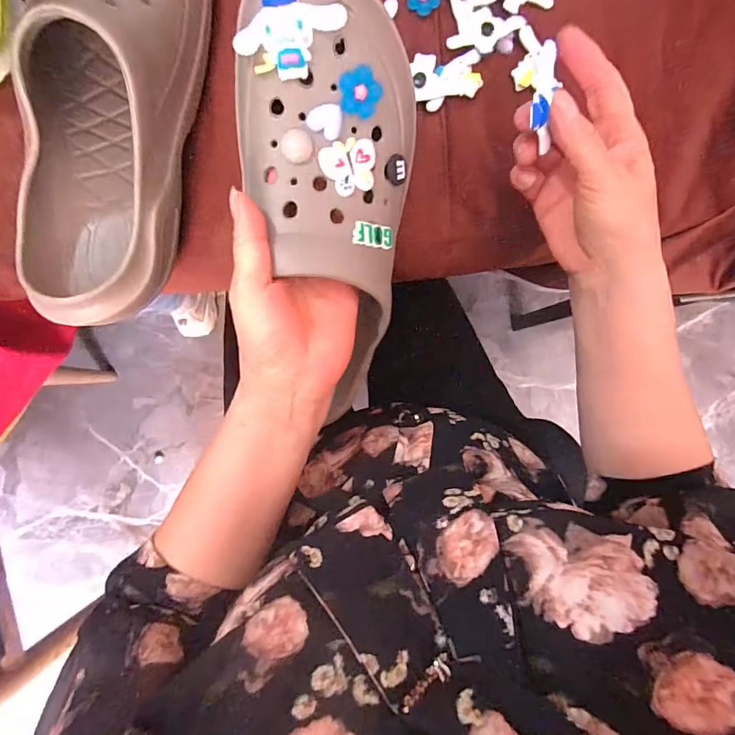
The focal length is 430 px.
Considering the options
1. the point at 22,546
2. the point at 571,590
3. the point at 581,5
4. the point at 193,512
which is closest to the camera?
the point at 571,590

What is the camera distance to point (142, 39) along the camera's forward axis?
0.238 meters

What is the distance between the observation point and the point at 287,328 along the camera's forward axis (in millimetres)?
236

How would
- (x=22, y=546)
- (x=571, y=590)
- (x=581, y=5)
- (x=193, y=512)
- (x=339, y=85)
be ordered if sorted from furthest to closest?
(x=22, y=546)
(x=581, y=5)
(x=193, y=512)
(x=339, y=85)
(x=571, y=590)

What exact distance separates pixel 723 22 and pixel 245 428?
495 mm

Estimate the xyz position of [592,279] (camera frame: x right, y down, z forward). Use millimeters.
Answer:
(147, -58, 279)

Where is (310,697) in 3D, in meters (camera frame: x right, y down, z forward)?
(-0.023, 0.134, 0.178)

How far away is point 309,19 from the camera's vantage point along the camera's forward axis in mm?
213

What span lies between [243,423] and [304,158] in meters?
0.156

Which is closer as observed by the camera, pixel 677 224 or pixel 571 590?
pixel 571 590

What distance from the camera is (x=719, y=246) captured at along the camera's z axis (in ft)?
1.198

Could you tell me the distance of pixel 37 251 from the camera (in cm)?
28.3

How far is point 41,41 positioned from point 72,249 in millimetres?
138

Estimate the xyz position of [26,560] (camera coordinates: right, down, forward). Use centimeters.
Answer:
(-69.4, 39.3, 89.8)

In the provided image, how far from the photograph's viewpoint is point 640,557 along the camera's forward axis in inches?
7.94

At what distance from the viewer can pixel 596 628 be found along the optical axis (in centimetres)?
18.1

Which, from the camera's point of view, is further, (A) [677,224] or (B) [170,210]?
(A) [677,224]

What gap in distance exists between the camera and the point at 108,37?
22.2 centimetres

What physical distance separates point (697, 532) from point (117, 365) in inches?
38.37

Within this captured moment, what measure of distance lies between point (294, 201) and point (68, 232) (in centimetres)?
17.2

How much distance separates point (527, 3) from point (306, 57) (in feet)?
0.769

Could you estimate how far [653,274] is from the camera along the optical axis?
0.262m

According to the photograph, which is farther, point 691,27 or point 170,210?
point 691,27
